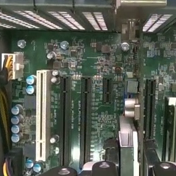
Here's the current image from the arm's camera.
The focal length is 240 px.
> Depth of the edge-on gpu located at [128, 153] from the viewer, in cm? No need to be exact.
13cm.
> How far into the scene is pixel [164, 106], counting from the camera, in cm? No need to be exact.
23cm.
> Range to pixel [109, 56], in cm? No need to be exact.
23cm.
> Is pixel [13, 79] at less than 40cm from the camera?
Yes.
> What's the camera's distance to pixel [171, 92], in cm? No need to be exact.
23cm.
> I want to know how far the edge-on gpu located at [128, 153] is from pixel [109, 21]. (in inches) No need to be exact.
4in.
